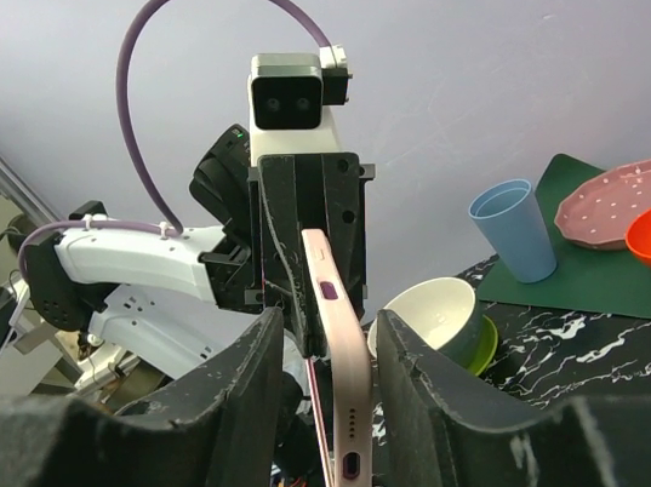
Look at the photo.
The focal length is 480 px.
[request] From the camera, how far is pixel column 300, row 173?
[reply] I'd estimate 28.9 cm.
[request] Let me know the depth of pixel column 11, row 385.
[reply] It's 233.3 cm away.
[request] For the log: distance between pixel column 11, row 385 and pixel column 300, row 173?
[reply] About 266.3 cm.
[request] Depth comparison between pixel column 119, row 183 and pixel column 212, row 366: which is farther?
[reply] My answer is pixel column 119, row 183.
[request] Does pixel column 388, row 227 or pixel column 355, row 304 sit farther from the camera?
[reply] My answer is pixel column 388, row 227.
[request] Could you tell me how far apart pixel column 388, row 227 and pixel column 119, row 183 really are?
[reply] roughly 45.2 cm
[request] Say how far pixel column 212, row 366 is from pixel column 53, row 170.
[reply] My estimate is 81.5 cm.
